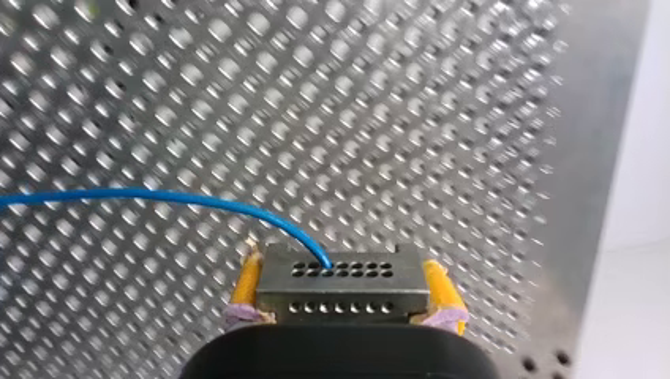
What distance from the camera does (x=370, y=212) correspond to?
0.31m

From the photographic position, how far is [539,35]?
0.866 feet

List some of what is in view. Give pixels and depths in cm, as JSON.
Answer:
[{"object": "connector", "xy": [340, 288], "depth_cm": 11.4}]

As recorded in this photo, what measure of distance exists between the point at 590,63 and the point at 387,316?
234mm

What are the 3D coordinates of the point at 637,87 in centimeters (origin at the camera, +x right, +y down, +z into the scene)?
(20.5, -7.9, 32.6)

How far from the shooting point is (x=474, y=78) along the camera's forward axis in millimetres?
273

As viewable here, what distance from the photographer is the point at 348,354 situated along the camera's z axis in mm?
84

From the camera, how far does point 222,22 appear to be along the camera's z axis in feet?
0.80

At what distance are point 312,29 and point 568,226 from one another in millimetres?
224

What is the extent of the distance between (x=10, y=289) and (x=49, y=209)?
0.07m

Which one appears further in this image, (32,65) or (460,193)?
(460,193)

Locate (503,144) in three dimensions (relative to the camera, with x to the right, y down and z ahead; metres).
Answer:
(0.104, -0.036, 0.297)

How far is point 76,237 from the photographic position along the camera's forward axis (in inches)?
11.72

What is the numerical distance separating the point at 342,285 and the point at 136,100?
19.5 centimetres

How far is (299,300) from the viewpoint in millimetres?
115

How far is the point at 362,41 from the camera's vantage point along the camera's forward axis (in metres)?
0.26

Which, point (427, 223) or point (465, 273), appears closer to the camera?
point (427, 223)

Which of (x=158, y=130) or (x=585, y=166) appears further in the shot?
(x=585, y=166)
